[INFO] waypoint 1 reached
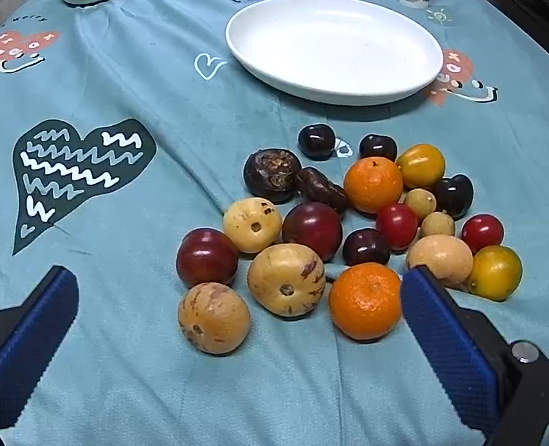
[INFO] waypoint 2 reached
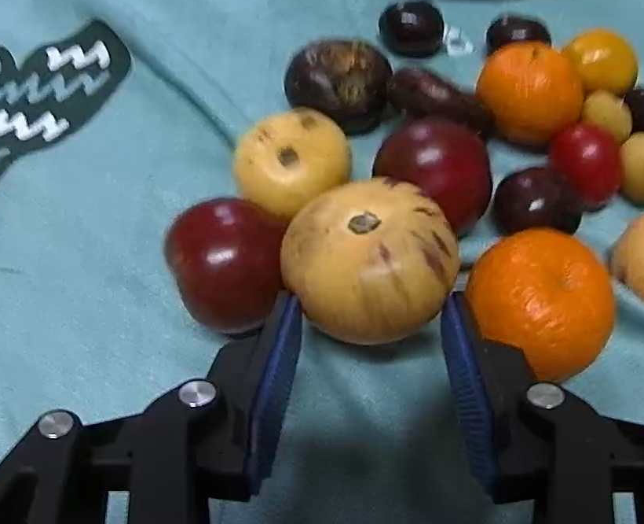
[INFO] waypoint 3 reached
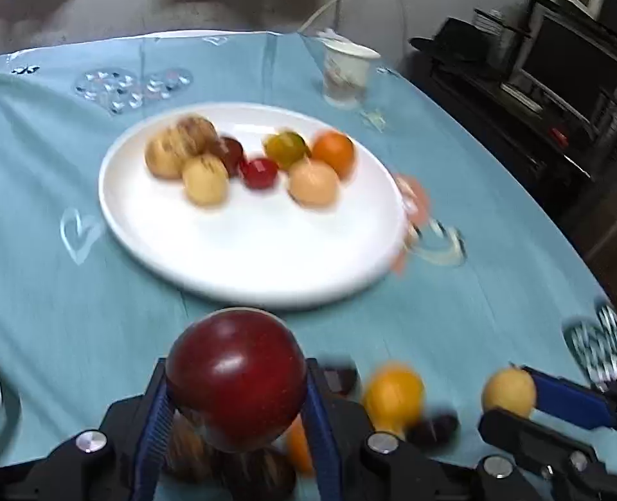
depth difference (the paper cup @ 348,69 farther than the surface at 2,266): 24.3 cm
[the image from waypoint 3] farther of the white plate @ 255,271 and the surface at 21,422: the white plate @ 255,271
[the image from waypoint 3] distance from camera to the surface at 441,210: 39.6 cm
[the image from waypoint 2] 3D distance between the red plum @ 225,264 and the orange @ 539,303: 8.2 cm
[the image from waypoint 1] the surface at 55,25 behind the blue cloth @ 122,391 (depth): 30.2 cm
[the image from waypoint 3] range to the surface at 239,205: 33.1 cm
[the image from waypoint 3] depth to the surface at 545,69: 120.4 cm
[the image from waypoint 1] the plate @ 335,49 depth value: 44.4 cm
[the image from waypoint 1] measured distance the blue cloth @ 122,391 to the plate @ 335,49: 42.2 cm
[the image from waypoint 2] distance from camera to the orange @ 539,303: 11.6 cm
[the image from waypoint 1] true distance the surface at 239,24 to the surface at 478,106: 29.7 cm
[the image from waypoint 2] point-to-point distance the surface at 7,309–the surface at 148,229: 6.6 cm
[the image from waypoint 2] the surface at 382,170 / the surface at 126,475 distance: 11.1 cm
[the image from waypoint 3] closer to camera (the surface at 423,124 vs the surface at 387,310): the surface at 387,310
